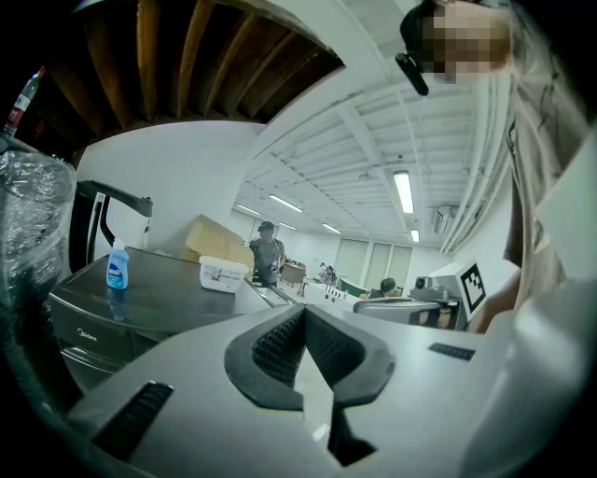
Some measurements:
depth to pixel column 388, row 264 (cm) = 462.5
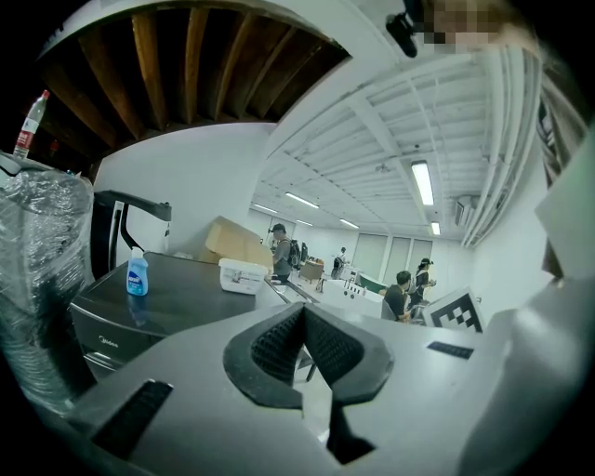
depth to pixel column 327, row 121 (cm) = 149.7
